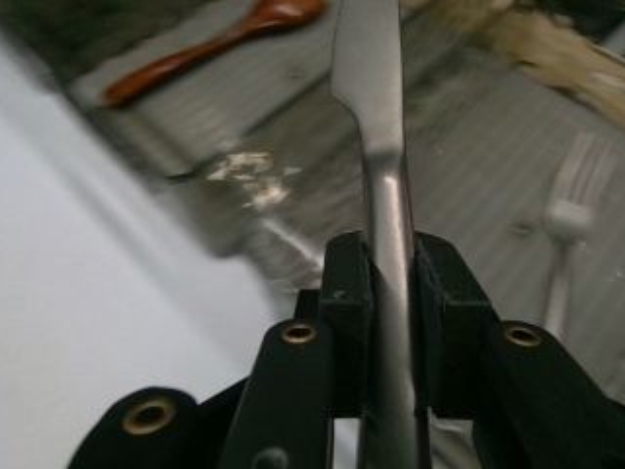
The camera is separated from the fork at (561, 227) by 23.1 cm.
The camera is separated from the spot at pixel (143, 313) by 22.2 cm.
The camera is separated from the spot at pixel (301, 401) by 5.5 cm.
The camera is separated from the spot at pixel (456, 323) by 7.1 cm.
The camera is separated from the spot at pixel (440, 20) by 31.7 cm.
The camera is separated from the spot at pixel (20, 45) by 32.5 cm.
